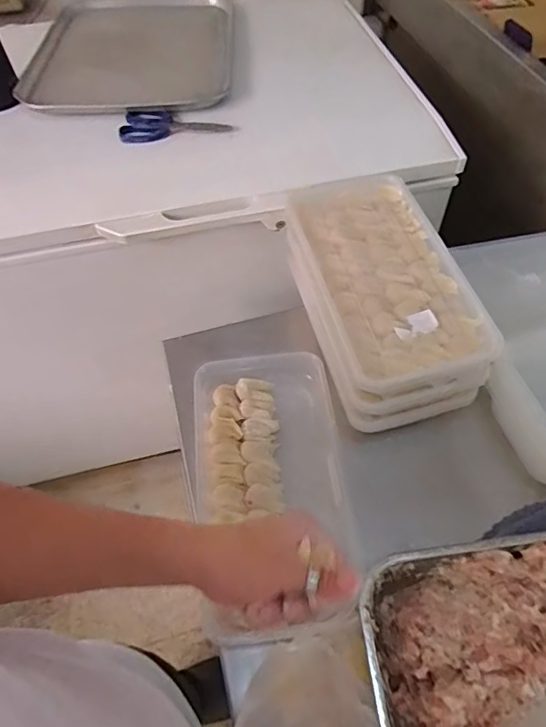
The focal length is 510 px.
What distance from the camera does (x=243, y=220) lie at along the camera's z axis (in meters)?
0.764

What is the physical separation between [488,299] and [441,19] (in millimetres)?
842

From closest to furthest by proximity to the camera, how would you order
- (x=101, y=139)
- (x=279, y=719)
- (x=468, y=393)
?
1. (x=279, y=719)
2. (x=468, y=393)
3. (x=101, y=139)

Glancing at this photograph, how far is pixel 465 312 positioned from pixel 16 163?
0.765 meters

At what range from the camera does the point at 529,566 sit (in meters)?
0.525

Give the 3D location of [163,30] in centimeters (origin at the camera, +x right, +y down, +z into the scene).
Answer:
(-23.5, -71.8, 104.0)

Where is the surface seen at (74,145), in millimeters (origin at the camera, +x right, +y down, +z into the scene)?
(-339, -376, 851)

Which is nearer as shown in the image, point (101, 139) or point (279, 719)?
point (279, 719)

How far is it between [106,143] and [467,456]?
0.764 metres

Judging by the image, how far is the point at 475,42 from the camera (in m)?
1.036

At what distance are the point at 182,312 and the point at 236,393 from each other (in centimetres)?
29.7

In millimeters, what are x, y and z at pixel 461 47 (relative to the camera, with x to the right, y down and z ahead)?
(426, -716, 1075)

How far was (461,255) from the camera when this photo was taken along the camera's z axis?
2.488 feet

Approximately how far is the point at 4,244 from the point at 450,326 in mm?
627

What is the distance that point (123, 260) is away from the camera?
80.7cm

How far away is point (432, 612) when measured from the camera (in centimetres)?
52.5

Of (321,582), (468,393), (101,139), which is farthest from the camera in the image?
(101,139)

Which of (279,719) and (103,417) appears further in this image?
(103,417)

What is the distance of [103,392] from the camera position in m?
1.110

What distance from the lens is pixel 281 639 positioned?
0.525m

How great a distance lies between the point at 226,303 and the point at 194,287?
0.229 feet

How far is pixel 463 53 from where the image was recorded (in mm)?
1082

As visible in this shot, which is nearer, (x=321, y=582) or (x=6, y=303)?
(x=321, y=582)
